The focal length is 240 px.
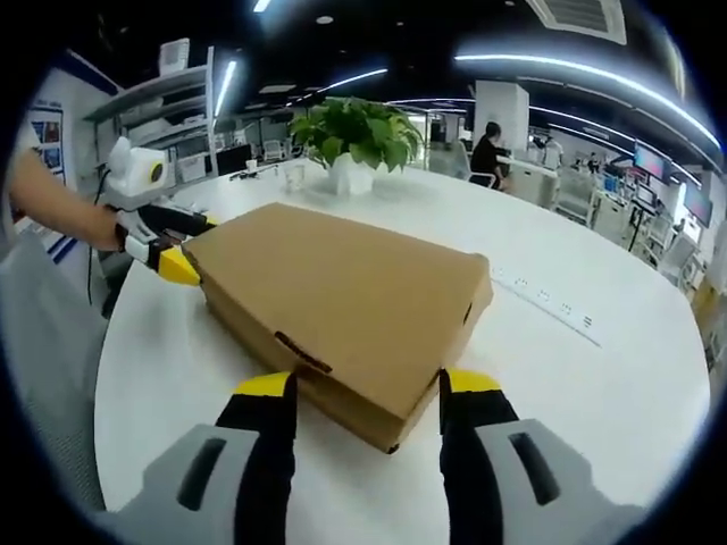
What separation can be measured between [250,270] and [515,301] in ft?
1.025

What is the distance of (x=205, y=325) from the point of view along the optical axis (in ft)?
0.797

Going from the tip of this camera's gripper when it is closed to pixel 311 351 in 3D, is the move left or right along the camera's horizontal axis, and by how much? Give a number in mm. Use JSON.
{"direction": "left", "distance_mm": 37}

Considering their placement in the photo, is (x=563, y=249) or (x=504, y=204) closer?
(x=563, y=249)

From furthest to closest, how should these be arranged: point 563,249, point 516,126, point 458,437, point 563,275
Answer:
1. point 516,126
2. point 563,249
3. point 563,275
4. point 458,437

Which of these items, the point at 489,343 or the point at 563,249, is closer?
the point at 489,343

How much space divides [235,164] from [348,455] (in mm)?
2804

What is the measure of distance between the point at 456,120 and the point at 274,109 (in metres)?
4.875

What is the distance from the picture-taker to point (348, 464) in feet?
0.422

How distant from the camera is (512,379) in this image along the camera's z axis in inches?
7.05

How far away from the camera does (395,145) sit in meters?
0.557

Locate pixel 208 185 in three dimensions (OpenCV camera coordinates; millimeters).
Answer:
(-898, -480, 1111)

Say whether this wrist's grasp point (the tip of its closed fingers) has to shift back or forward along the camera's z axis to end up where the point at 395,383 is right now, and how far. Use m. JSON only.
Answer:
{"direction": "back", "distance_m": 0.033}

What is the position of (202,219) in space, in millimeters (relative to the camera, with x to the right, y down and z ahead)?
(-214, -65, 261)

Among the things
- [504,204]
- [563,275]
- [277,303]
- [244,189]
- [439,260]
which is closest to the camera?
[277,303]

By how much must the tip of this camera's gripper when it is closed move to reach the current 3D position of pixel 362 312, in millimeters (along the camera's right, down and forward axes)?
(-12, -31, 6)

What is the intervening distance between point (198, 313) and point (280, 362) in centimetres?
20.0

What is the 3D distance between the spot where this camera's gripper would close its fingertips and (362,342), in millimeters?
25

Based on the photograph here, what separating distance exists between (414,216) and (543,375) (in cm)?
43.2

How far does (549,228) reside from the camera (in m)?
0.506

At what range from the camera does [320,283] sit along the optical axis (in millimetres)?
158

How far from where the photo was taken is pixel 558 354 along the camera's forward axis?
0.191 metres

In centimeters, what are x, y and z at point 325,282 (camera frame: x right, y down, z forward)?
(-2.6, 0.9, 15.9)

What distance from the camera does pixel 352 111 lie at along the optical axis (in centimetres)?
51.6

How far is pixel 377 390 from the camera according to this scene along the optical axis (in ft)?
0.303

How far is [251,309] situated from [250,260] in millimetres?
64

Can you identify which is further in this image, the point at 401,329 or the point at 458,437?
the point at 401,329
